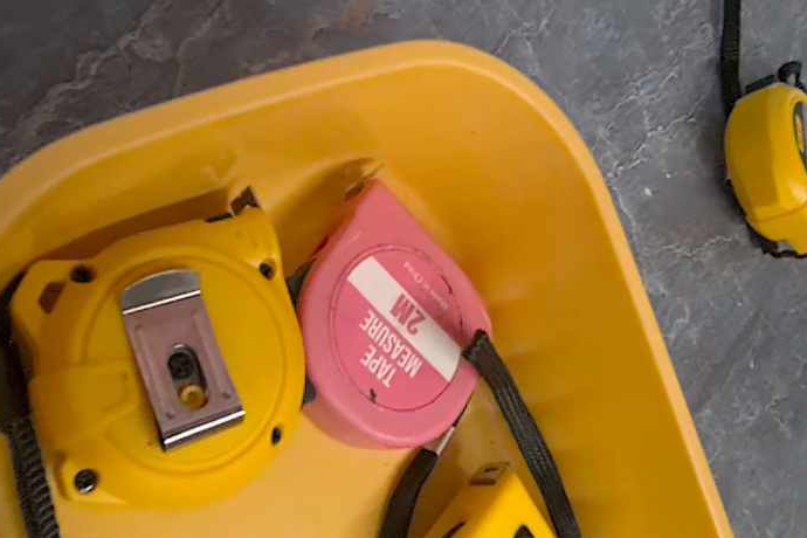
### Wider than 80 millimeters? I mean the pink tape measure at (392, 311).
No.

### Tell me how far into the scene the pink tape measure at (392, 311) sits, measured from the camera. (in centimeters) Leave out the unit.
21.3

